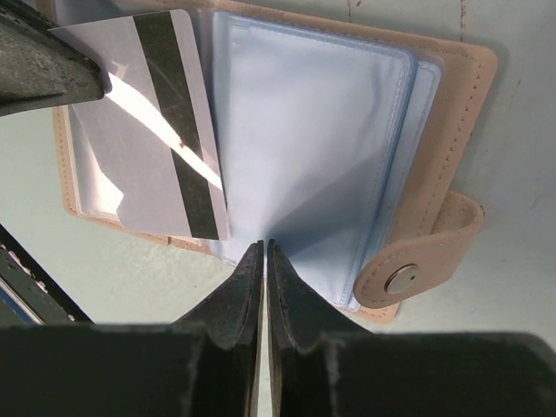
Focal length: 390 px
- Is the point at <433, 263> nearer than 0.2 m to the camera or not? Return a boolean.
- True
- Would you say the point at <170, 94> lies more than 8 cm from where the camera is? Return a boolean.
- True
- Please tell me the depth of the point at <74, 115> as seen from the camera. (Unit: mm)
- Its depth is about 173 mm.
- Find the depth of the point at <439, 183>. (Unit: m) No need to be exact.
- It's 0.12 m away.
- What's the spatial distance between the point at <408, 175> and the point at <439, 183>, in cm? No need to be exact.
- Straight line: 1 cm.
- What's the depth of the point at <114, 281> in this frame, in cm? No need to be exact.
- Estimated at 23 cm.
